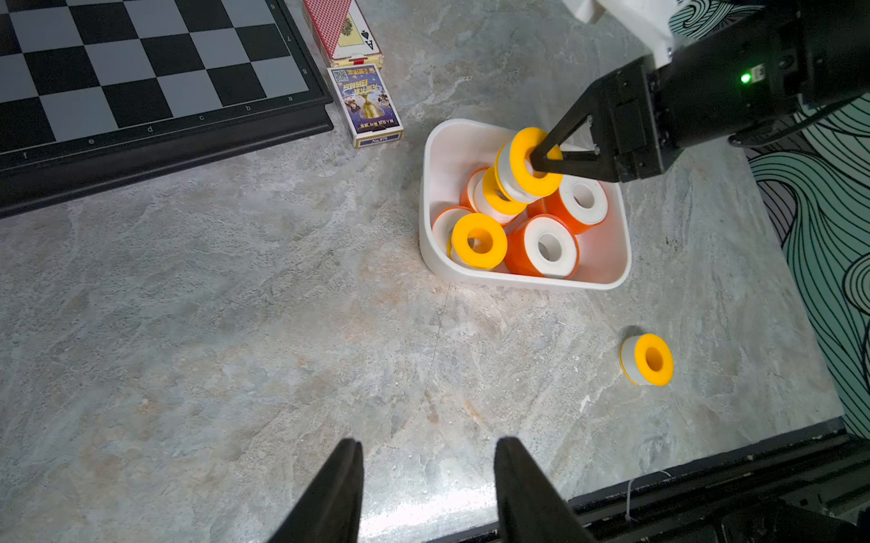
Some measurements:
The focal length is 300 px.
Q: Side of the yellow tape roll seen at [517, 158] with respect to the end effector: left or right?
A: right
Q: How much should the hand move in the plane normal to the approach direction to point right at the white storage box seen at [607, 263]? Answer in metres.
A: right 0.215 m and down 0.064 m
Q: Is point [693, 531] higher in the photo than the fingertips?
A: no
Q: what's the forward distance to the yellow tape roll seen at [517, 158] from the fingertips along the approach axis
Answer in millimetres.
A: around 237 mm
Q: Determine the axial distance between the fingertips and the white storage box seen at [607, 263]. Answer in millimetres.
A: around 272 mm
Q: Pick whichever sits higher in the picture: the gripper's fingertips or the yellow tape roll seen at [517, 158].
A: the yellow tape roll seen at [517, 158]
